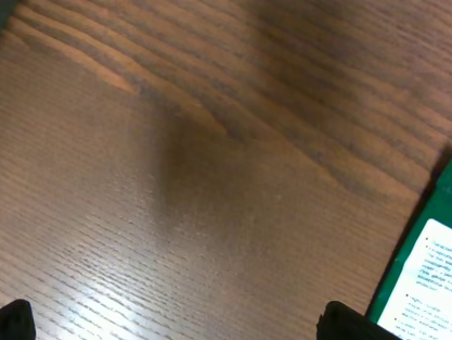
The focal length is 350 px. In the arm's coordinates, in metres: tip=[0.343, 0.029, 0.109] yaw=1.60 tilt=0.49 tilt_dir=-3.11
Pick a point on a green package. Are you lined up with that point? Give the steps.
Green package: at (444, 304)
Spot straight below the gripper: (173, 259)
Error right in the image: about 0.158 m
Error up in the image: about -0.024 m
Image right, in the arm's axes = (cos(yaw), sin(yaw)) = (cos(1.60), sin(1.60)) = (-0.029, 1.000)
Image up, in the arm's axes = (-sin(yaw), cos(yaw)) = (-1.000, -0.029)
Move = error right * image right + error up * image up = 0.158 * (-0.029, 1.000) + (-0.024) * (-1.000, -0.029) = (0.019, 0.159) m
Goal = tip + move = (0.343, 0.029) + (0.019, 0.159) = (0.362, 0.188) m
Distance to move = sqrt(0.019^2 + 0.159^2) = 0.160 m
Lined up (within 0.02 m)? 0.160 >= 0.02, so no
